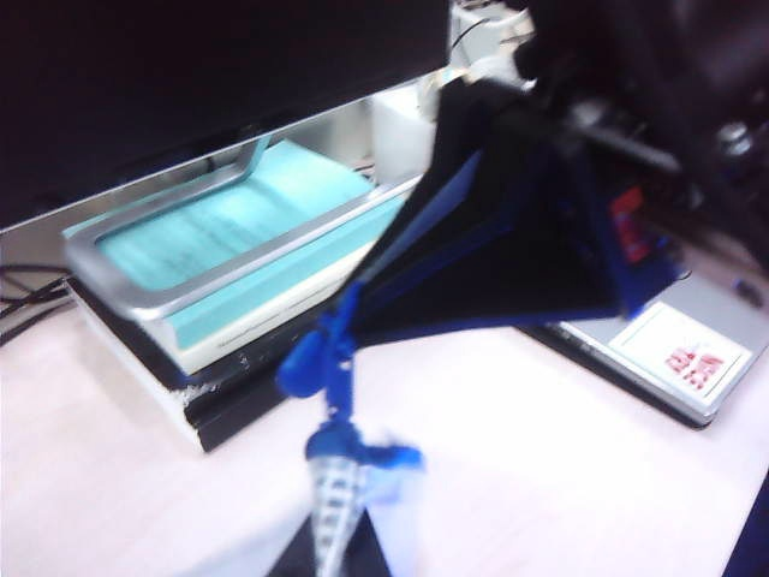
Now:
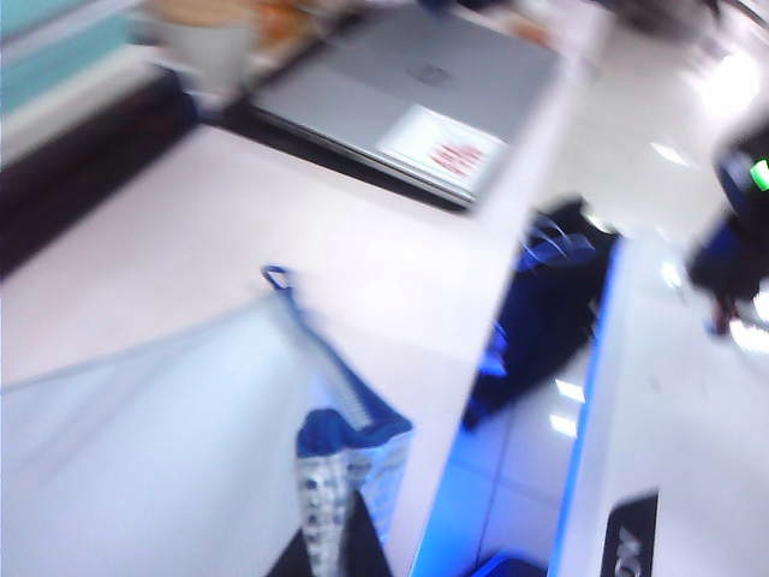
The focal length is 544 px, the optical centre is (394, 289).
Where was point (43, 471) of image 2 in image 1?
out of view
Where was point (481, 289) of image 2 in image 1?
[710, 526]
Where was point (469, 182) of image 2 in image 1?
[705, 394]
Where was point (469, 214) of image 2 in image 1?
[702, 431]
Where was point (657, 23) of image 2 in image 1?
out of view
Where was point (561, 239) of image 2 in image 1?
out of view
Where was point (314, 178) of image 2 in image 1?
[538, 360]
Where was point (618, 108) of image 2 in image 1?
out of view
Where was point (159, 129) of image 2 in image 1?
hidden
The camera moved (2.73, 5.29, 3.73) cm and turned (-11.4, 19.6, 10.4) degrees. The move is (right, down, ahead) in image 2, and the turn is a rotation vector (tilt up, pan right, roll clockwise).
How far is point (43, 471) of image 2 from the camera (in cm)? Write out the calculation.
Same point in image 1: out of view, so can't triangulate
Depth ≈ 29.2 cm
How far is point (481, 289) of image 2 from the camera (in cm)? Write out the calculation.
Same point in image 1: (710, 526)
Lens distortion: small
Corrected for the turn = (710, 526) rotated by (11.4, -19.6, -10.4) degrees = (508, 351)
Parallax in y = 351 − 289 = 62 px
Pixels from centre = 351 − 289 = 62 px
Depth = (focal length × move down − pixels from centre × move ahead) ÷ parallax = (544 × 5.29 − 62 × 3.73) ÷ 62 = (2877.76 − 231.26) ÷ 62 = 2646.5 ÷ 62 = 42.7 cm
